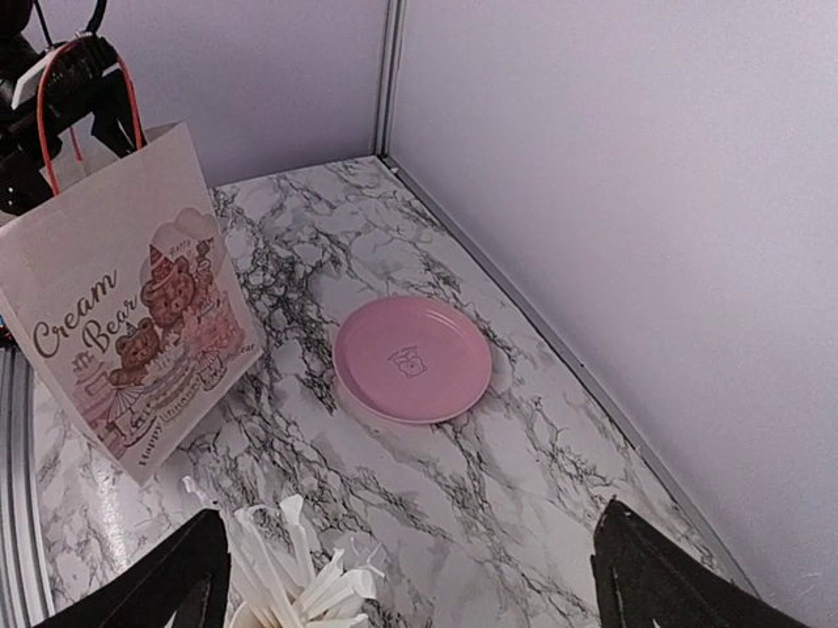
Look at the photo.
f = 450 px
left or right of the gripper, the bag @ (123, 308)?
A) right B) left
B
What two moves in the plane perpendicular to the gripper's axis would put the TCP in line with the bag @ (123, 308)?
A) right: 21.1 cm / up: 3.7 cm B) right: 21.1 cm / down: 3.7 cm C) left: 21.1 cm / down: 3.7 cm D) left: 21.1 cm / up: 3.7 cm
C
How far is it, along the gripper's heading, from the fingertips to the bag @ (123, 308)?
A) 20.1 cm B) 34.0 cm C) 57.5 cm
A
